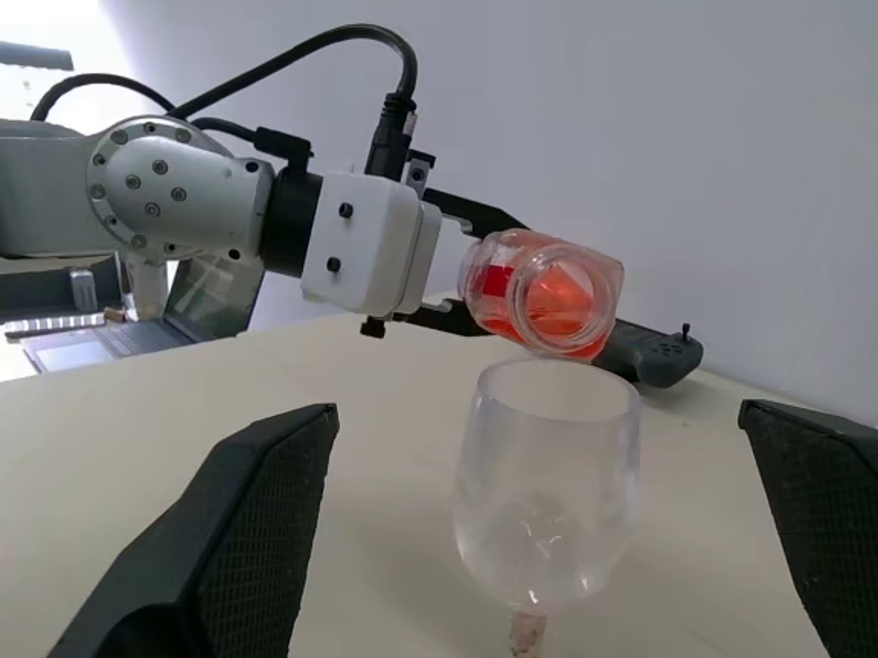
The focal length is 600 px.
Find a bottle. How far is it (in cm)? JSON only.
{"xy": [540, 290], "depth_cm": 23.8}
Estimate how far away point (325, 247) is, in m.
0.23
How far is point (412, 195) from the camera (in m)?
0.23
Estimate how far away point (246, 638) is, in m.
0.07
